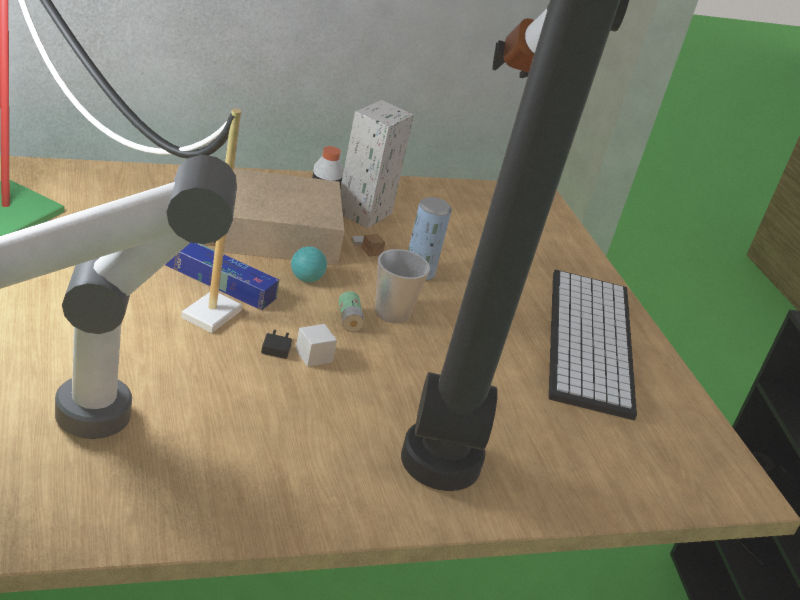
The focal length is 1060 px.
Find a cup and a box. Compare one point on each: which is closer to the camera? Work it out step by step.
Cup: at (399, 289), depth ≈ 159.4 cm
Box: at (374, 162), depth ≈ 179.7 cm
Compare the depths: 159.4 < 179.7
Closer to the camera: cup
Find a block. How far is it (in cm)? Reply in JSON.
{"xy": [373, 244], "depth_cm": 177.4}
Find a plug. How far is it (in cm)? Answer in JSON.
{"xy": [276, 345], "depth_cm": 150.8}
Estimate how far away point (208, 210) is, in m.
1.141
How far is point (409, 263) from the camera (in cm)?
165.0
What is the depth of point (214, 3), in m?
1.903
